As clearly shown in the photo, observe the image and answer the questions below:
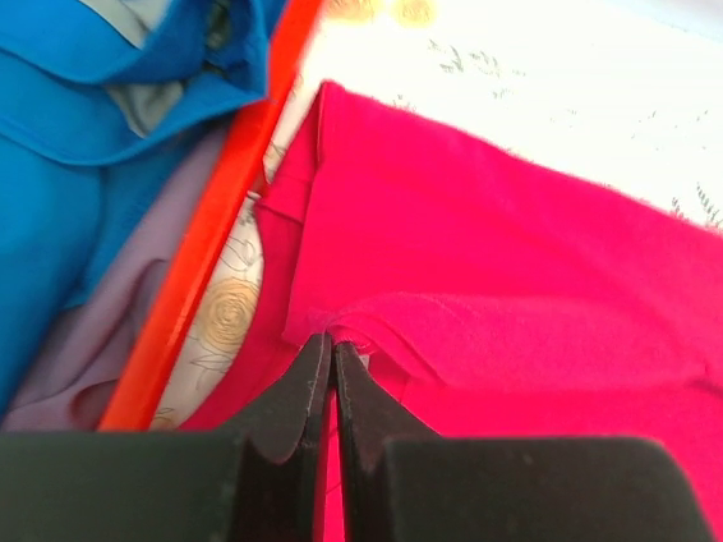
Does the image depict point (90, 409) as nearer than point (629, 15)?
Yes

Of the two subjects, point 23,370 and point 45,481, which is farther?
point 23,370

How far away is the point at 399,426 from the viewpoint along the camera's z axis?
0.272ft

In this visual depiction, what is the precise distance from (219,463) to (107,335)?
179 mm

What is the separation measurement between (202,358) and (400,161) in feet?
0.476

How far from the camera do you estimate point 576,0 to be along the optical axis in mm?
326

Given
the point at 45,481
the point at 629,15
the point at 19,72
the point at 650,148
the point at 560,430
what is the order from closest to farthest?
the point at 45,481 < the point at 19,72 < the point at 560,430 < the point at 650,148 < the point at 629,15

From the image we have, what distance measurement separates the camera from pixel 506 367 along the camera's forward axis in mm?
237

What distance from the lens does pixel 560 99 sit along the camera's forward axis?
11.95 inches

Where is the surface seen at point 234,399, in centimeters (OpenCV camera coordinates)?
(-6.1, 6.2, 23.5)

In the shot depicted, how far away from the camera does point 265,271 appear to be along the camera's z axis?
0.257 m

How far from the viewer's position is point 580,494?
3.2 cm

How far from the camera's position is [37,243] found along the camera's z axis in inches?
6.47

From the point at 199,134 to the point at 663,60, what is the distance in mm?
284

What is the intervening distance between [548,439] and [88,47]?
0.680 feet

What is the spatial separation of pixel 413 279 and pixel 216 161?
111mm

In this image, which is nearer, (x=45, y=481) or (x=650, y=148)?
(x=45, y=481)

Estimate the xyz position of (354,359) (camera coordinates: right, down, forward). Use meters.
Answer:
(-0.002, 0.022, 0.122)

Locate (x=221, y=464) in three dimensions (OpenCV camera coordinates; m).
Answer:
(-0.009, 0.013, 0.032)

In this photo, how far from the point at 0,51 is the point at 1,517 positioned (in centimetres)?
20.2

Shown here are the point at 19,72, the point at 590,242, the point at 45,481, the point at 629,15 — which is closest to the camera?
the point at 45,481

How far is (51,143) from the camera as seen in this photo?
0.171 metres

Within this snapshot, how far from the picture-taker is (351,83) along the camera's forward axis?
0.294 m
